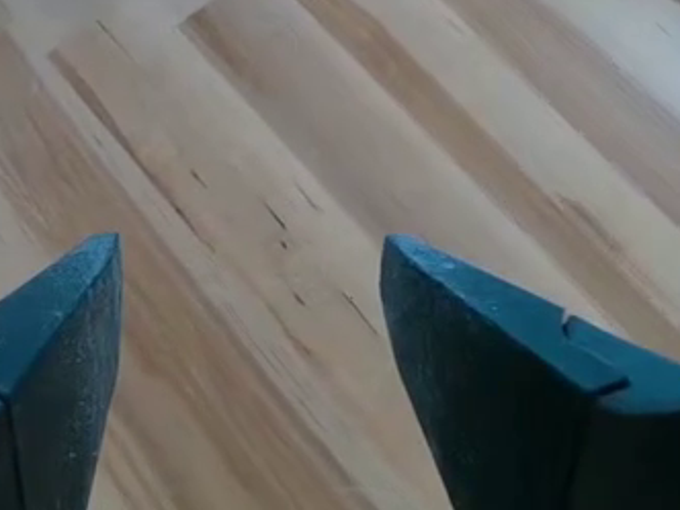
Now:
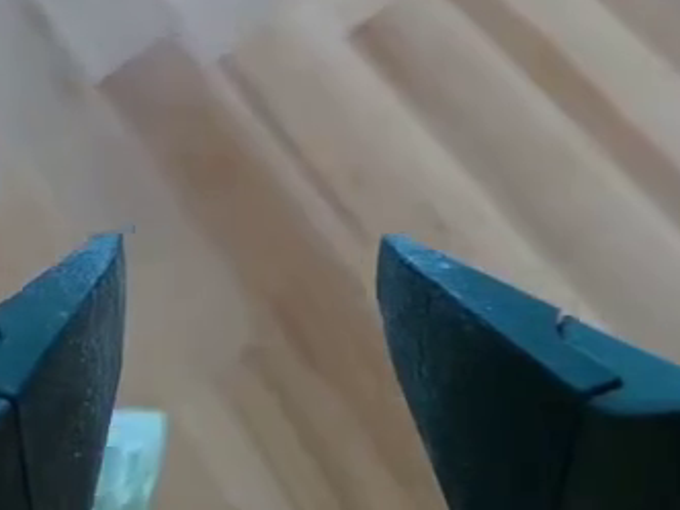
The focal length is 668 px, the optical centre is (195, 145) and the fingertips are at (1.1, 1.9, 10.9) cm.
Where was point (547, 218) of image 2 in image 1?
[382, 204]
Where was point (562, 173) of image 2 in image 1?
[394, 159]
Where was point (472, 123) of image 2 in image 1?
[307, 112]
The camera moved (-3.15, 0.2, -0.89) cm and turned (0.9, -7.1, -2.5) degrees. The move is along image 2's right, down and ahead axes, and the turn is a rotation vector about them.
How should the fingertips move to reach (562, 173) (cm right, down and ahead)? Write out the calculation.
Same point in image 1: (394, 159)
Lens distortion: small
Without the rotation = (394, 159) rotated by (-0.9, 7.1, 2.5) degrees = (487, 181)
Shift in x = 487 - 562 = -75 px
Pixels from centre = 487 - 195 = 292 px
Depth = (focal length * move right - pixels from centre * move ahead) / shift = (668 * (-3.15) - 292 * (-0.89)) / (-75) = (-2104.2 - (-259.88)) / (-75) = -1844.32 / (-75) = 24.6 cm
Right of the camera = (x - centre x) * depth / focal length = (562 - 195) * 24.6 / 668 = 13.5 cm
Down from the camera = (y - centre y) * depth / focal length = (173 - 145) * 24.6 / 668 = 1.0 cm
From the fingertips = (right, down, depth) - fingertips = (13.5, 1.0, 24.6) - (1.1, 1.9, 10.9) = (12.4, -0.9, 13.7) cm
Would the fingertips close on that exact spot? no
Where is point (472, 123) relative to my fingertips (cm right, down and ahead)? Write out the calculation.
Same point in image 1: (307, 112)
Lens distortion: small
Without the rotation = (307, 112) rotated by (-0.9, 7.1, 2.5) degrees = (395, 129)
Shift in x = 395 - 472 = -77 px
Pixels from centre = 395 - 195 = 200 px
Depth = (focal length * move right - pixels from centre * move ahead) / shift = (668 * (-3.15) - 200 * (-0.89)) / (-77) = (-2104.2 - (-178)) / (-77) = -1926.2 / (-77) = 25.0 cm
Right of the camera = (x - centre x) * depth / focal length = (472 - 195) * 25.0 / 668 = 10.4 cm
Down from the camera = (y - centre y) * depth / focal length = (123 - 145) * 25.0 / 668 = -0.8 cm
From the fingertips = (right, down, depth) - fingertips = (10.4, -0.8, 25.0) - (1.1, 1.9, 10.9) = (9.3, -2.7, 14.1) cm
Would the fingertips close on that exact spot? no
